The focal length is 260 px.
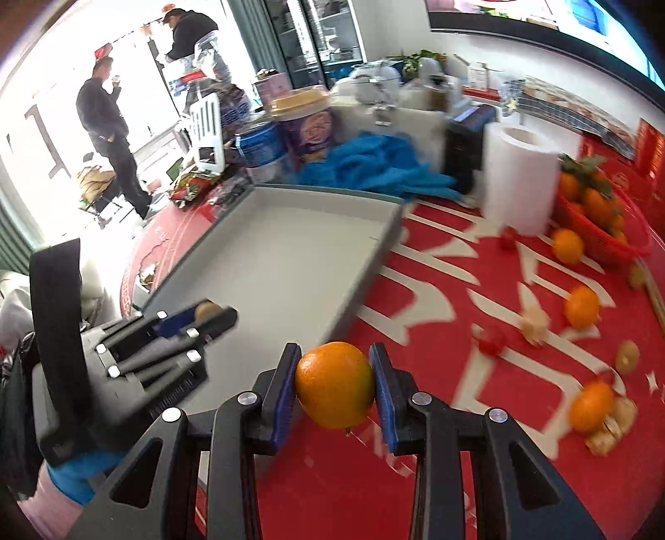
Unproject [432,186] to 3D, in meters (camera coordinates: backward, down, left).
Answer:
(-0.259, -0.109, -0.110)

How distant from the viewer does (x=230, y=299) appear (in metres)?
0.246

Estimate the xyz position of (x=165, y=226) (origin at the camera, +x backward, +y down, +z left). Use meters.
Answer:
(-0.506, -0.137, 0.405)

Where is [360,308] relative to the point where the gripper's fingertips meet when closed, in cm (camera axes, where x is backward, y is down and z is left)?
(-8.0, -1.6, -2.0)

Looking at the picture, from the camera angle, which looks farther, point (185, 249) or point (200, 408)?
point (185, 249)

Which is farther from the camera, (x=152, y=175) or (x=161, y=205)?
(x=152, y=175)

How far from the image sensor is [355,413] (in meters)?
0.091

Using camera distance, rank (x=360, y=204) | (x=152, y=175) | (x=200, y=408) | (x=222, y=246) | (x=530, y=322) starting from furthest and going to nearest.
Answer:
(x=152, y=175) > (x=222, y=246) > (x=360, y=204) > (x=200, y=408) > (x=530, y=322)

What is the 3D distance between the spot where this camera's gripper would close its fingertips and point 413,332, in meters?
0.081

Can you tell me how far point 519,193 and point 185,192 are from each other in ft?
1.718

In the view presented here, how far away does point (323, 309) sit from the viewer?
0.214 meters

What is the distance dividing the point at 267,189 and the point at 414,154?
0.630 ft

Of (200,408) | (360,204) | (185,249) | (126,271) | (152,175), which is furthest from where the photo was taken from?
(152,175)

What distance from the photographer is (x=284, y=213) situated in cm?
31.4

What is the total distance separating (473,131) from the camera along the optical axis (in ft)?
0.674

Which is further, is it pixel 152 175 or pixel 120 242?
pixel 152 175

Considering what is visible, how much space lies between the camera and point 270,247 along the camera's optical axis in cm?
27.9

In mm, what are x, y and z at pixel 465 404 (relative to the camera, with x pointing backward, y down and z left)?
(-143, 82, -88)

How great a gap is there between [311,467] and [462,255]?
21.6 cm

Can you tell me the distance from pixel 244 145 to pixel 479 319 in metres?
0.320

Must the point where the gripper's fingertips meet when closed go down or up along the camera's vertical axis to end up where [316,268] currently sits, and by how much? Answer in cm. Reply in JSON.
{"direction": "up", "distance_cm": 5.1}

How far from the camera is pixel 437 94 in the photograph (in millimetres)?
203

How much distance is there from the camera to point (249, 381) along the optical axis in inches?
7.33

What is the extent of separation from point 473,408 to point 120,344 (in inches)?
9.97

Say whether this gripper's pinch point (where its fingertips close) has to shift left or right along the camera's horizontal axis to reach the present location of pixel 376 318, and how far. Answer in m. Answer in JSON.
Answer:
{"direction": "right", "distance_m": 0.032}

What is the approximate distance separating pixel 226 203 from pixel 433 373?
351 mm

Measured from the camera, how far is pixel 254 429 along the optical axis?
6.6cm
